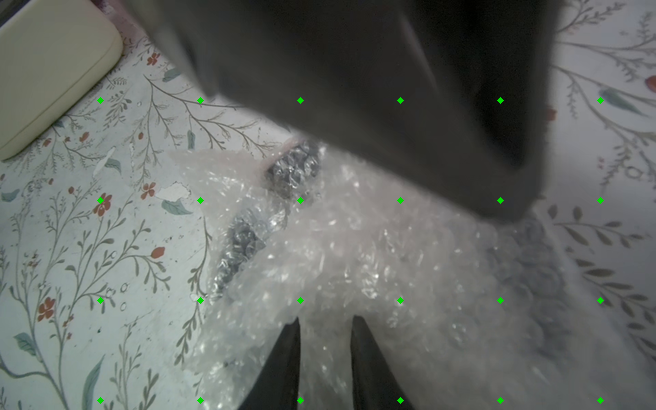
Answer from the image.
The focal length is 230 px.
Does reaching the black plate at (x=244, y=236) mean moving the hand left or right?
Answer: left
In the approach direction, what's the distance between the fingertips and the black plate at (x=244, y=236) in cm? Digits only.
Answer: 5.9
